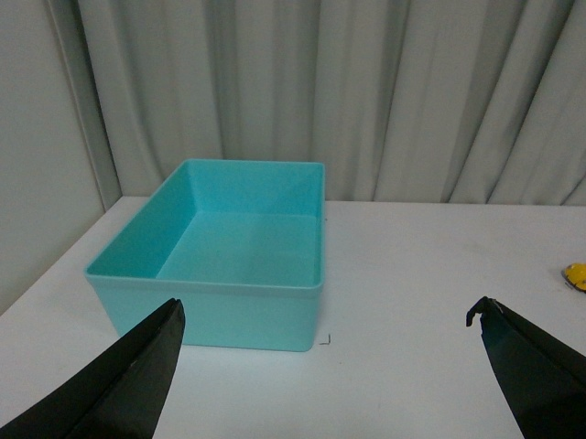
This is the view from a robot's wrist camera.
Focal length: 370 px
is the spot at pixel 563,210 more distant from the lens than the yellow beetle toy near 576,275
Yes
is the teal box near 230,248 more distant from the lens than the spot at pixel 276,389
Yes
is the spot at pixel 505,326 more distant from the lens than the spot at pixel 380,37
No
